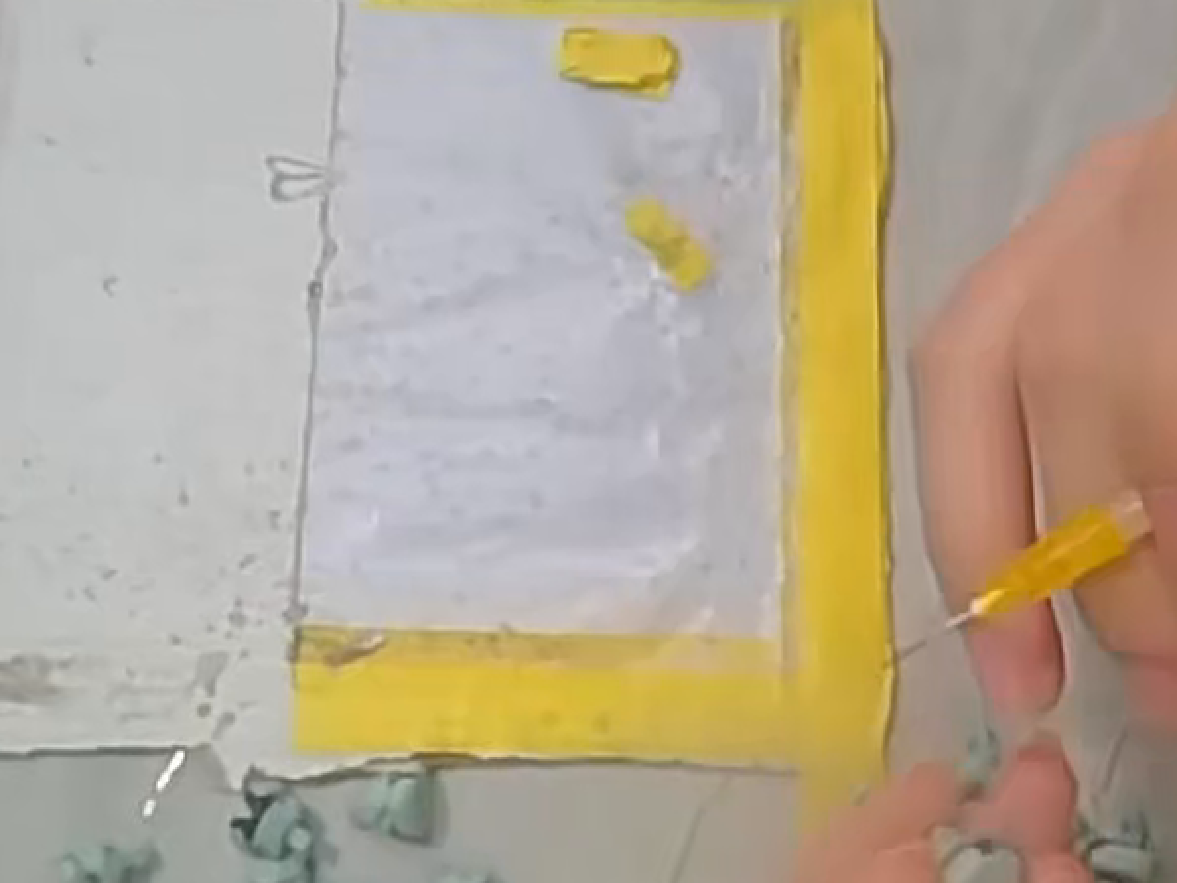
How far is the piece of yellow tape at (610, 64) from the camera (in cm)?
31.5
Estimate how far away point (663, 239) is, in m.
0.300
